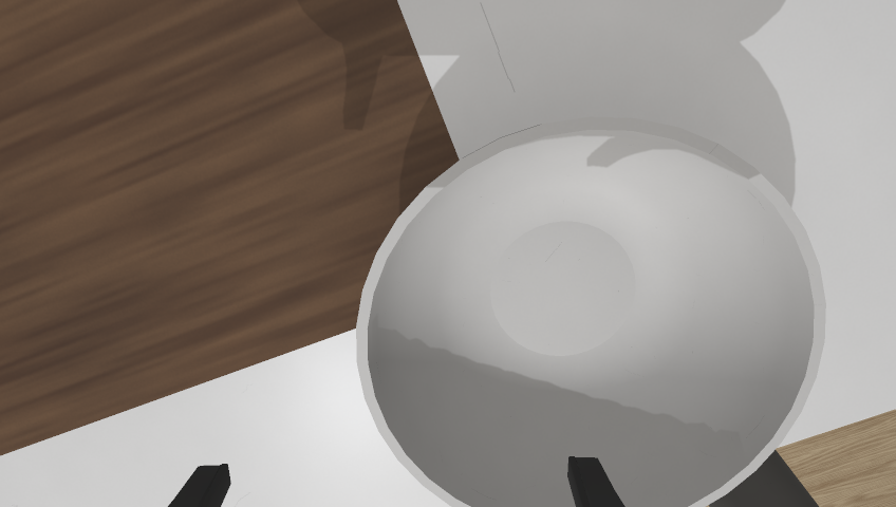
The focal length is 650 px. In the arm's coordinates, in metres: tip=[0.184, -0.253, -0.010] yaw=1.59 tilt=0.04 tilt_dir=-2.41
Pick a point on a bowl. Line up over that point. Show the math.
Bowl: pixel (591, 319)
Spot straight below the gripper: (420, 313)
Error right in the picture ≈ 0.056 m
Error up in the picture ≈ -0.009 m
Picture right, in the arm's axes = (cos(yaw), sin(yaw)) = (cos(1.59), sin(1.59)) = (-0.019, 1.000)
Picture up, in the arm's axes = (-sin(yaw), cos(yaw)) = (-1.000, -0.019)
Move = error right × picture right + error up × picture up = 0.056 × (-0.019, 1.000) + (-0.009) × (-1.000, -0.019) = (0.008, 0.056) m
Target = tip + move = (0.184, -0.253) + (0.008, 0.056) = (0.192, -0.197) m
Length of the move = √(0.008² + 0.056²) = 0.057 m
Lined up already (within 0.02 m)? 0.057 ≥ 0.02, so no
